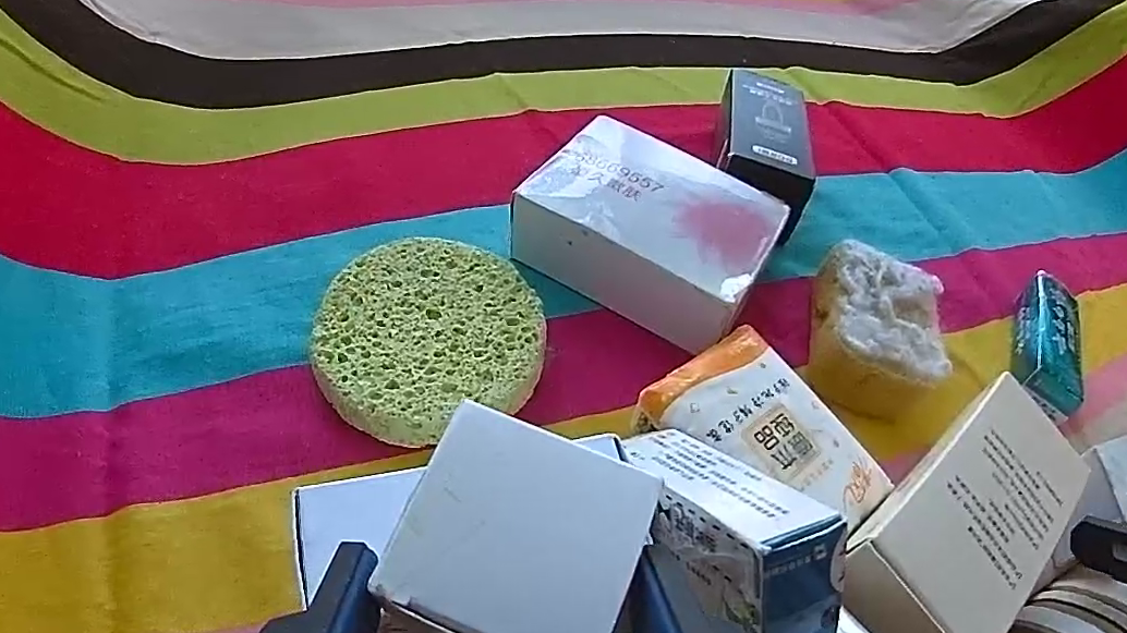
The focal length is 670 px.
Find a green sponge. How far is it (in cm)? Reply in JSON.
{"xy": [428, 340], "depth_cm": 21.6}
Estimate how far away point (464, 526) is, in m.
0.11
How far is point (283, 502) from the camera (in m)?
0.20
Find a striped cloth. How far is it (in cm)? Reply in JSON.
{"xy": [186, 68], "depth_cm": 30.5}
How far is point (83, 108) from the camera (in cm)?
24.9
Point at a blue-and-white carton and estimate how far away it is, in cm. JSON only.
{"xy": [742, 547], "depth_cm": 12.4}
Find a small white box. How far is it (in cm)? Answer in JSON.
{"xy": [513, 547], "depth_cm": 10.6}
